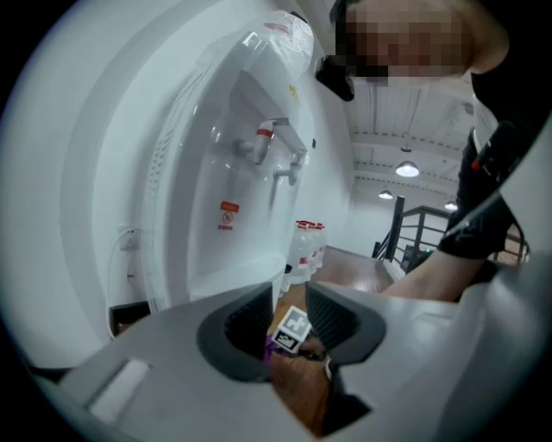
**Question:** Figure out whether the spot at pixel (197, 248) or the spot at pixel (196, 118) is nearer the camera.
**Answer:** The spot at pixel (196, 118) is the nearer one.

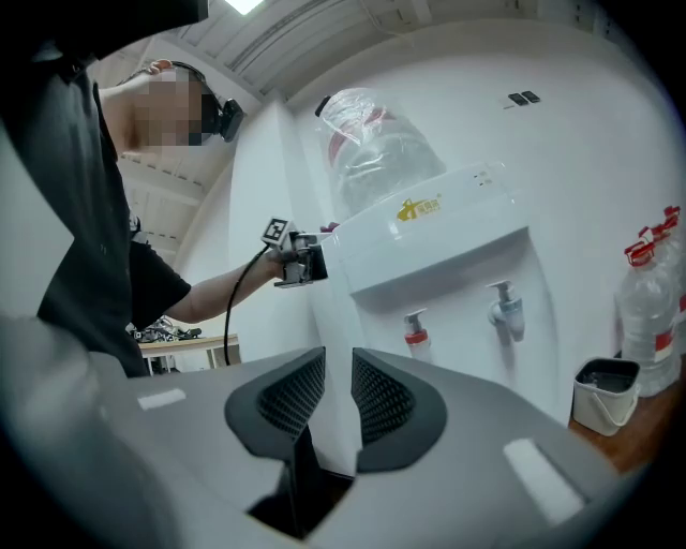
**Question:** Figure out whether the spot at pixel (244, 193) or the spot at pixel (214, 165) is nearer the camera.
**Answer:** The spot at pixel (244, 193) is the nearer one.

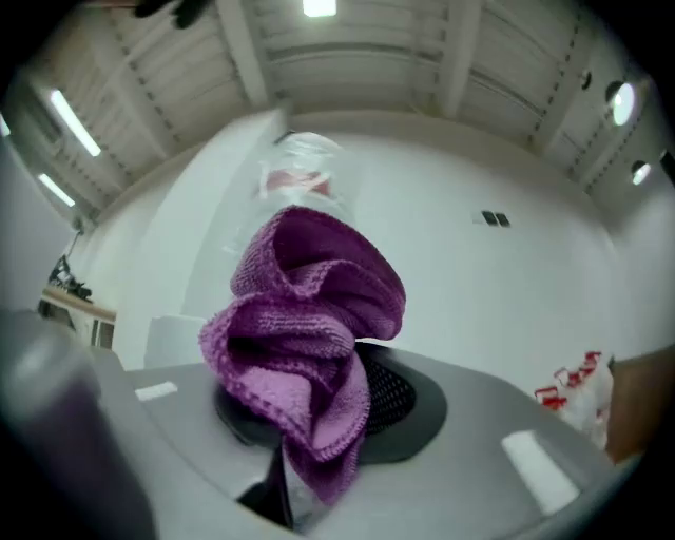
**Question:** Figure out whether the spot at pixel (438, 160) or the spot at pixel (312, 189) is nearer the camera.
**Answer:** The spot at pixel (312, 189) is the nearer one.

